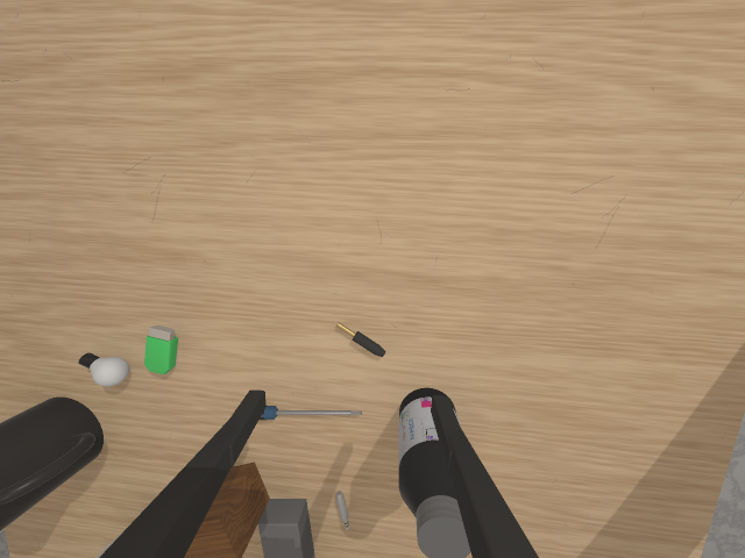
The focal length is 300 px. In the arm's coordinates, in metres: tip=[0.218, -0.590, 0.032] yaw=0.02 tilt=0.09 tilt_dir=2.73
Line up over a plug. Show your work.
Plug: at (363, 341)
Where the gripper would land: (370, 325)
Error right in the picture: about -0.005 m
Error up in the picture: about -0.012 m
Picture right, in the arm's axes = (cos(yaw), sin(yaw)) = (cos(0.02), sin(0.02)) = (1.000, 0.020)
Picture up, in the arm's axes = (-sin(yaw), cos(yaw)) = (-0.020, 1.000)
Move = error right * picture right + error up * picture up = -0.005 * (1.000, 0.020) + (-0.012) * (-0.020, 1.000) = (-0.005, -0.012) m
Target = tip + move = (0.218, -0.590) + (-0.005, -0.012) = (0.213, -0.602) m
Length of the move = sqrt((-0.005)^2 + (-0.012)^2) = 0.013 m
Lined up already (within 0.02 m)? 0.013 < 0.02, so yes
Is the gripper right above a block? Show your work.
Block: at (232, 515)
Where the gripper would land: (370, 325)
Error right in the picture: about -0.107 m
Error up in the picture: about -0.157 m
Picture right, in the arm's axes = (cos(yaw), sin(yaw)) = (cos(0.02), sin(0.02)) = (1.000, 0.020)
Picture up, in the arm's axes = (-sin(yaw), cos(yaw)) = (-0.020, 1.000)
Move = error right * picture right + error up * picture up = -0.107 * (1.000, 0.020) + (-0.157) * (-0.020, 1.000) = (-0.104, -0.159) m
Target = tip + move = (0.218, -0.590) + (-0.104, -0.159) = (0.114, -0.749) m
Length of the move = sqrt((-0.104)^2 + (-0.159)^2) = 0.190 m
Lined up (within 0.02 m)? 0.190 >= 0.02, so no
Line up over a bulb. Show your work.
Bulb: at (106, 369)
Where the gripper would land: (370, 325)
Error right in the picture: about -0.232 m
Error up in the picture: about -0.047 m
Picture right, in the arm's axes = (cos(yaw), sin(yaw)) = (cos(0.02), sin(0.02)) = (1.000, 0.020)
Picture up, in the arm's axes = (-sin(yaw), cos(yaw)) = (-0.020, 1.000)
Move = error right * picture right + error up * picture up = -0.232 * (1.000, 0.020) + (-0.047) * (-0.020, 1.000) = (-0.231, -0.052) m
Target = tip + move = (0.218, -0.590) + (-0.231, -0.052) = (-0.013, -0.642) m
Length of the move = sqrt((-0.231)^2 + (-0.052)^2) = 0.237 m
Lined up already (within 0.02 m)? 0.237 >= 0.02, so no
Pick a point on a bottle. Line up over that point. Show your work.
Bottle: at (428, 480)
Where the gripper would land: (370, 325)
Error right in the picture: about 0.046 m
Error up in the picture: about -0.064 m
Picture right, in the arm's axes = (cos(yaw), sin(yaw)) = (cos(0.02), sin(0.02)) = (1.000, 0.020)
Picture up, in the arm's axes = (-sin(yaw), cos(yaw)) = (-0.020, 1.000)
Move = error right * picture right + error up * picture up = 0.046 * (1.000, 0.020) + (-0.064) * (-0.020, 1.000) = (0.047, -0.063) m
Target = tip + move = (0.218, -0.590) + (0.047, -0.063) = (0.265, -0.653) m
Length of the move = sqrt(0.047^2 + (-0.063)^2) = 0.079 m
Lined up already (within 0.02 m)? 0.079 >= 0.02, so no
